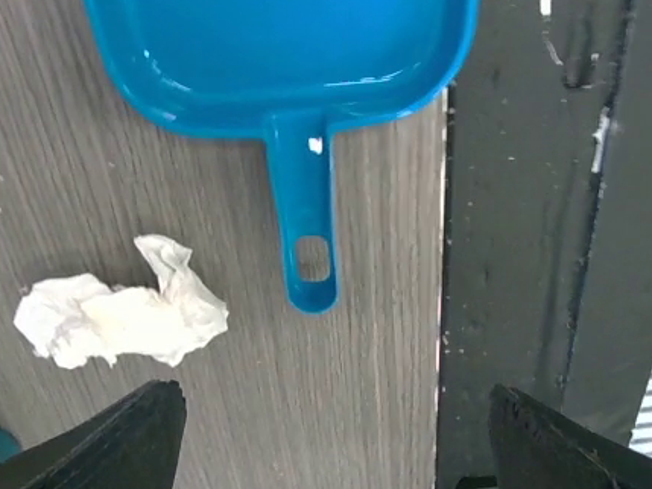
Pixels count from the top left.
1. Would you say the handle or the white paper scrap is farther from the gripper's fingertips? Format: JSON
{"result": "white paper scrap"}
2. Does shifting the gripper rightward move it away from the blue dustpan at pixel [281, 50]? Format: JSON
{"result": true}
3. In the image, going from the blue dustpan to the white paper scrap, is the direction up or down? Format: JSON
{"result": "down"}
